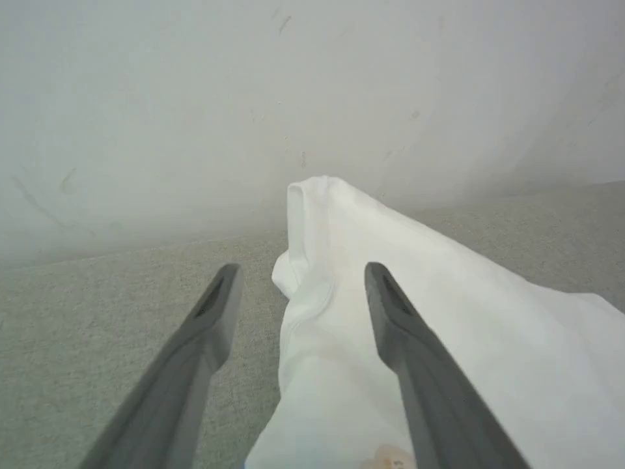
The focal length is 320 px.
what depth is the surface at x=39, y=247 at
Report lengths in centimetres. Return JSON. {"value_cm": 34.5}
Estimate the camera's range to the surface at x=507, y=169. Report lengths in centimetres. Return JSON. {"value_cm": 44.4}
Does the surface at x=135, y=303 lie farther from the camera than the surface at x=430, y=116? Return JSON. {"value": false}
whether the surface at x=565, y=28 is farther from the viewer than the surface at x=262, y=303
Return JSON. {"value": true}
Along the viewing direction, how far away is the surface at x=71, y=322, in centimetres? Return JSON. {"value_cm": 19.6}
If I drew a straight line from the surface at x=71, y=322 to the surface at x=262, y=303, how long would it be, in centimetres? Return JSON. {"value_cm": 11.8}
